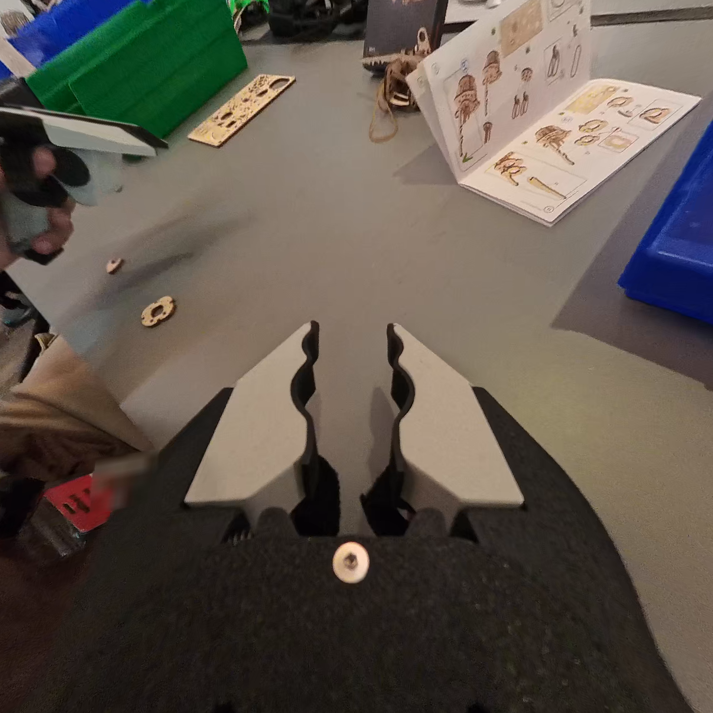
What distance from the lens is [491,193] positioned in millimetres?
244

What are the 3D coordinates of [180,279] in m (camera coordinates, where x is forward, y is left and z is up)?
(0.309, 0.182, 0.079)

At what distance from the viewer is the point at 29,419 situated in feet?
0.83

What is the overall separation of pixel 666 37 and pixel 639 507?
1.374ft

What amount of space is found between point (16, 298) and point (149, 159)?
1473mm

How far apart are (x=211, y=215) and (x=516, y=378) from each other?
0.36 meters

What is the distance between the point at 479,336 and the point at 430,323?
1.32 inches

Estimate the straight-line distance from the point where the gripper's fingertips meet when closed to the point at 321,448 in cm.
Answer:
8.6

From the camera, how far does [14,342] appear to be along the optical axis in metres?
1.47

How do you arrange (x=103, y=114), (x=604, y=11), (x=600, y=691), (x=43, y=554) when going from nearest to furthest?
(x=600, y=691)
(x=43, y=554)
(x=604, y=11)
(x=103, y=114)

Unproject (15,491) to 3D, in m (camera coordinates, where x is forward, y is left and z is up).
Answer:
(0.211, 0.241, -0.095)

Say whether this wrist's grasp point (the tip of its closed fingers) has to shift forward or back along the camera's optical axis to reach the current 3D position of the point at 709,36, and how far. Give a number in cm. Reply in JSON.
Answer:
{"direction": "forward", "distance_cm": 11.0}

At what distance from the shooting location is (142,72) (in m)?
0.43

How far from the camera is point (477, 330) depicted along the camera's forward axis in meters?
0.20

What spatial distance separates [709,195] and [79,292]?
1.881ft

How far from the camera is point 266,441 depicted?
0.249ft

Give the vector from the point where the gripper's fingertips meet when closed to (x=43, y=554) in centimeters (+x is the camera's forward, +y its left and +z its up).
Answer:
(5.3, 21.4, -15.1)

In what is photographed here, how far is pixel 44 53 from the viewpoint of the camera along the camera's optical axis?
0.61m

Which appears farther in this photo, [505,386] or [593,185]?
[593,185]

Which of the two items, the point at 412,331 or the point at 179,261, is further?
the point at 179,261

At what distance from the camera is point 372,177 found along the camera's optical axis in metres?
0.30

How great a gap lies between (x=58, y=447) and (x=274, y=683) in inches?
12.61

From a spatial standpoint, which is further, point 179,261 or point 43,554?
point 179,261

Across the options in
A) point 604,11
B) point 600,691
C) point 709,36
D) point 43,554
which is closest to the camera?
point 600,691

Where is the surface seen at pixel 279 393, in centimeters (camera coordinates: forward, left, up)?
(9.2, 2.3, -1.1)

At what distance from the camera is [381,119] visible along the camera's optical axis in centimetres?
34.3

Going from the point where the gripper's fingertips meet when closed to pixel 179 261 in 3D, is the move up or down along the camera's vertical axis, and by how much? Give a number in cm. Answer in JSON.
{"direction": "up", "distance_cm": 8.8}
